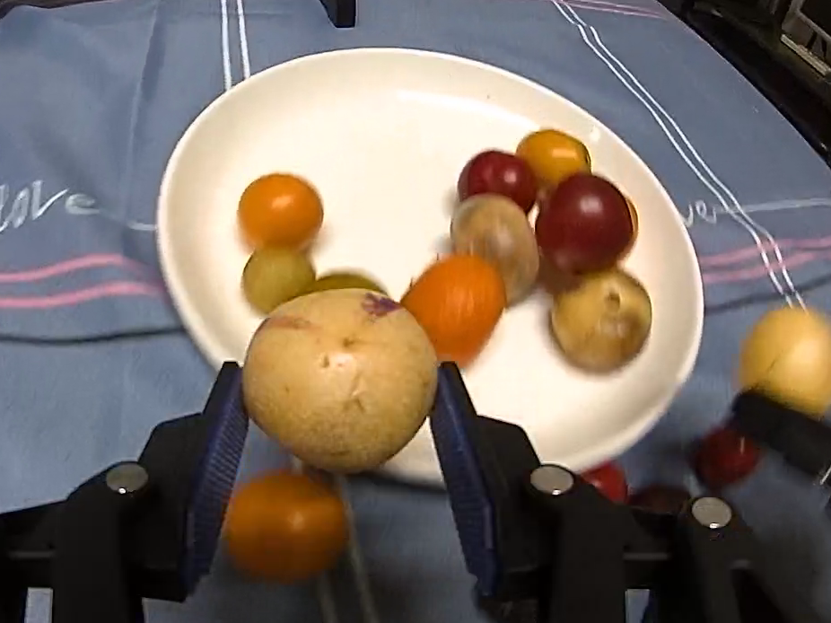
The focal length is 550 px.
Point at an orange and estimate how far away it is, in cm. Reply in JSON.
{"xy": [459, 298], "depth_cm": 18.6}
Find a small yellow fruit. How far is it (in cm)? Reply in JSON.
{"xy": [792, 355], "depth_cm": 11.4}
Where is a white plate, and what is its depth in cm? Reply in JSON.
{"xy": [379, 127], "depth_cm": 30.7}
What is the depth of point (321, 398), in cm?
10.0
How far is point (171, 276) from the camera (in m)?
0.19
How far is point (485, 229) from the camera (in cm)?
21.5
